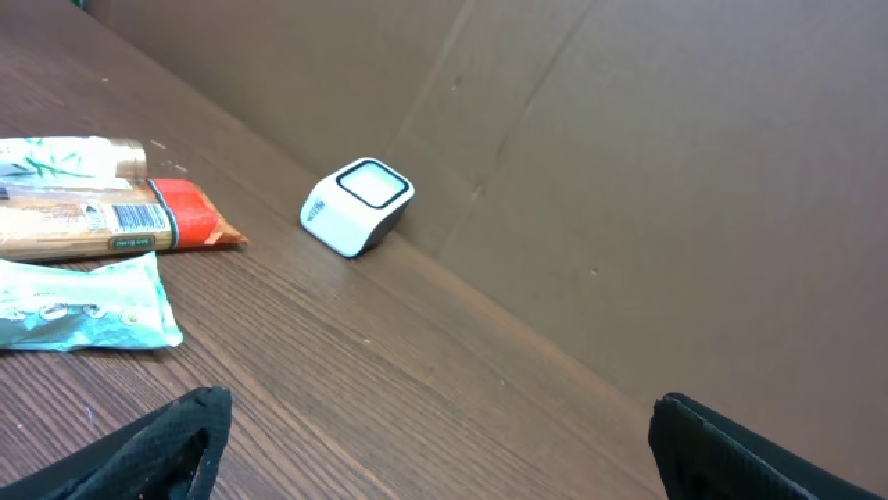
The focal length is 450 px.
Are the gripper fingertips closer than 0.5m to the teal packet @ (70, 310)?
Yes.
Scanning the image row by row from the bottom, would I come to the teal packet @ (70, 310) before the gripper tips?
No.
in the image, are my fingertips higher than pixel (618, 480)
Yes.
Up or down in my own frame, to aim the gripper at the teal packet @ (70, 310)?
Down.
